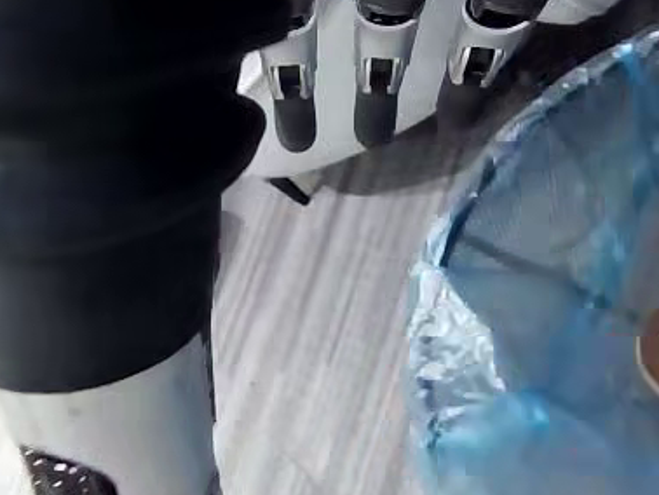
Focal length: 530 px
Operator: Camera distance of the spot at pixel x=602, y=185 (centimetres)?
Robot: ~24 cm.
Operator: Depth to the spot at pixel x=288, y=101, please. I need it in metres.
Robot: ~0.15 m.
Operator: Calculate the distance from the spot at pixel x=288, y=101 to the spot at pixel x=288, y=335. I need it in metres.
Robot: ~0.79 m.
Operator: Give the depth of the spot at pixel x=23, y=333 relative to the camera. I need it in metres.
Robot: ~0.06 m.
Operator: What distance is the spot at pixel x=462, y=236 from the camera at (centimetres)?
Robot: ~24 cm.
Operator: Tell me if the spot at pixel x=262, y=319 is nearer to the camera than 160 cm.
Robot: Yep.
